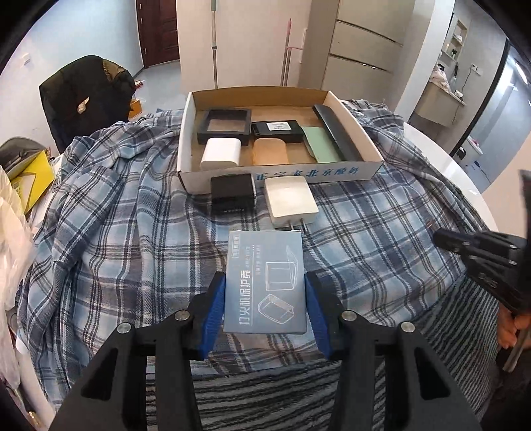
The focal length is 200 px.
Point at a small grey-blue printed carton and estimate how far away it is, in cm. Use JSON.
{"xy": [265, 259], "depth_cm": 11.6}
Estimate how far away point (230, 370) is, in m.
0.125
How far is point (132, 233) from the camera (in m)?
0.182
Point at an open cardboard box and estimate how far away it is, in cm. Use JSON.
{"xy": [362, 172], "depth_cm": 23.0}
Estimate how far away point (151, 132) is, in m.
0.250
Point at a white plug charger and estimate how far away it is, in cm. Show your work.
Position in the image: (290, 201)
Opposite edges: (266, 203), (313, 196)
Span in the image = sqrt((313 - 266)^2 + (203 - 196)^2) = 48 px
Actual span: about 4.8 cm
Distance from the camera = focal length * actual span / span in the image = 200 * 4.8 / 48 = 20.0 cm
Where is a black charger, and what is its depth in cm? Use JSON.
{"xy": [232, 192], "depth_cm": 18.2}
